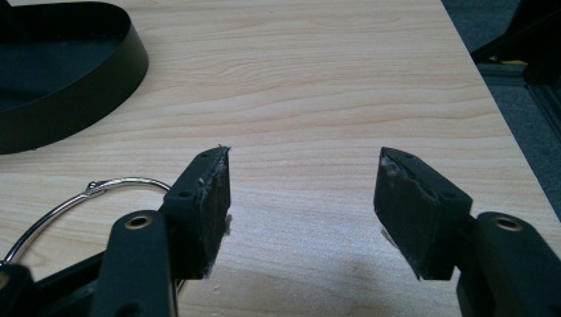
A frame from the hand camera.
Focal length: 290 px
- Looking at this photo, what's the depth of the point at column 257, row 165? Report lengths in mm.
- 160 millimeters
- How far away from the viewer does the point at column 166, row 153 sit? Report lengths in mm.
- 173 millimeters
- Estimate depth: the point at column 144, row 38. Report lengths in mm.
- 273 millimeters
